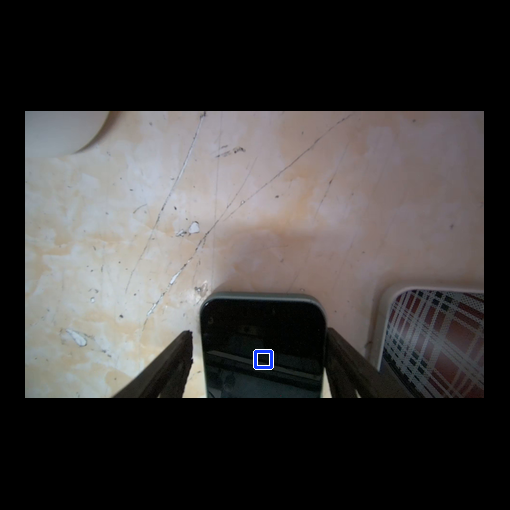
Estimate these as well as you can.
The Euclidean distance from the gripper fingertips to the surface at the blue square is 0.9 cm.
